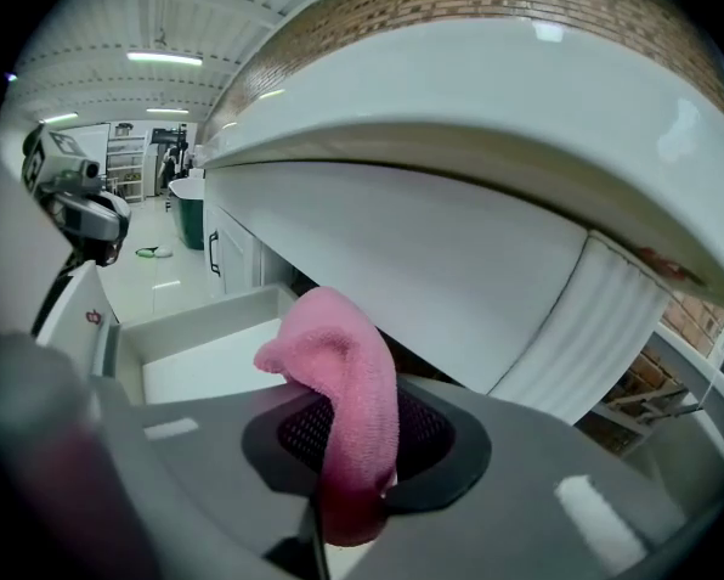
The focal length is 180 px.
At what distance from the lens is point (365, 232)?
0.340ft

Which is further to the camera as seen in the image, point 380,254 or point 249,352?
point 249,352

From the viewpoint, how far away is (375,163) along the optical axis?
0.091 m

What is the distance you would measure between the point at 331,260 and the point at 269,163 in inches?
5.69

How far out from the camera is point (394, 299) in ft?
0.333

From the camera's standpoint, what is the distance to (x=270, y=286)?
256 mm

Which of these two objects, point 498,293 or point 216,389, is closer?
point 498,293

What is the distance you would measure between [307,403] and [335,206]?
111 millimetres

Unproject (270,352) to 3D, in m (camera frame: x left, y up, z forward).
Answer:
(0.048, -0.033, 0.089)

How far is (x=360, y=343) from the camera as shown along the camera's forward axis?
0.076m

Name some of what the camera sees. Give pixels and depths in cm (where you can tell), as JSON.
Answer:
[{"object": "counter overhang", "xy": [502, 127]}, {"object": "pink cloth", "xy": [344, 388], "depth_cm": 7.1}]

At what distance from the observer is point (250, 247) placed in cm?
24.1

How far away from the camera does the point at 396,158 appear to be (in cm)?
7.6

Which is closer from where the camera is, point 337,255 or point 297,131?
point 297,131

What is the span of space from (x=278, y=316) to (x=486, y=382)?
0.285 m

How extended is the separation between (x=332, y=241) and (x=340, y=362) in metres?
0.081

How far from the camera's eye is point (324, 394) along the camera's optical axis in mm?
73

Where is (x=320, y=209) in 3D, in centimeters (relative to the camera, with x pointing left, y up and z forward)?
(3.1, 5.8, 12.5)
